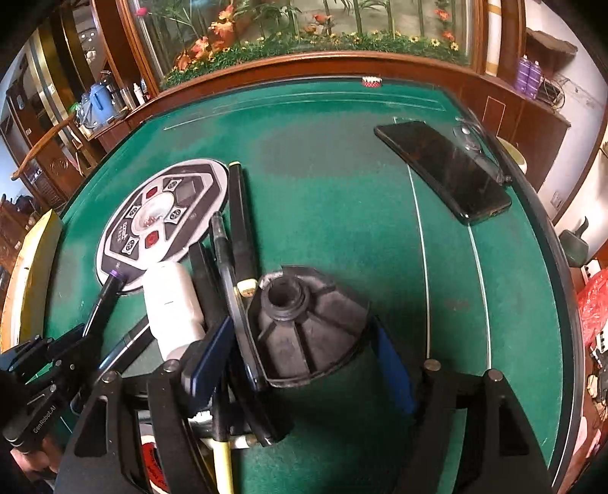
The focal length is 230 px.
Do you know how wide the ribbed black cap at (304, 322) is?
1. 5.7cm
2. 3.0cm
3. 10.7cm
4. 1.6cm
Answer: 1
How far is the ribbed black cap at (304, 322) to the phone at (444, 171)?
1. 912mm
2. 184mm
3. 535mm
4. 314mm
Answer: 2
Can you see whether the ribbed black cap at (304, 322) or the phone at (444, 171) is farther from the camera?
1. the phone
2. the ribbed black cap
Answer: 1
